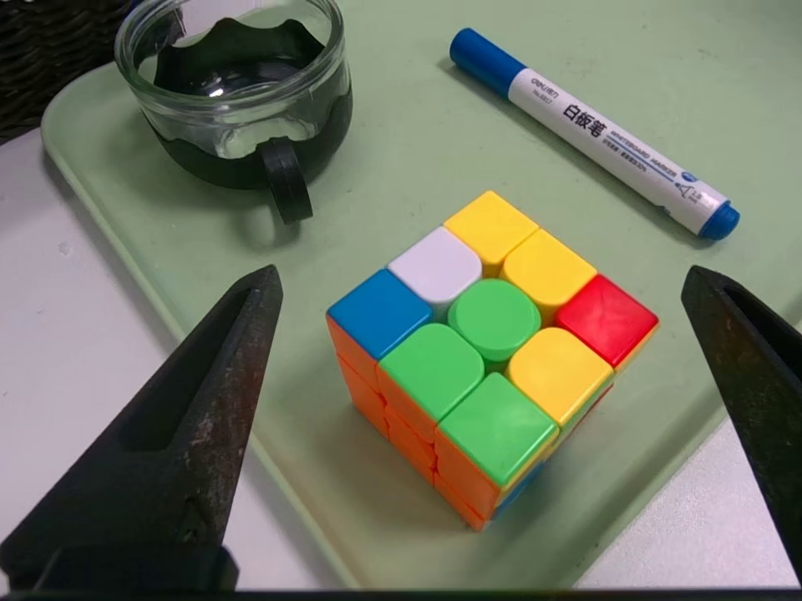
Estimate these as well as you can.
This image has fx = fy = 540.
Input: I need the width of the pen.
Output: 1.5 cm
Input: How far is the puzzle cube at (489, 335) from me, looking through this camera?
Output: 12.0 cm
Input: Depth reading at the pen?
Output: 19.5 cm
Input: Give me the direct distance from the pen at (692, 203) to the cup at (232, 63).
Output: 19.0 cm
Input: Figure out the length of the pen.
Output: 14.3 cm
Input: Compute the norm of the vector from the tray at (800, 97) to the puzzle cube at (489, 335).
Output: 22.9 cm
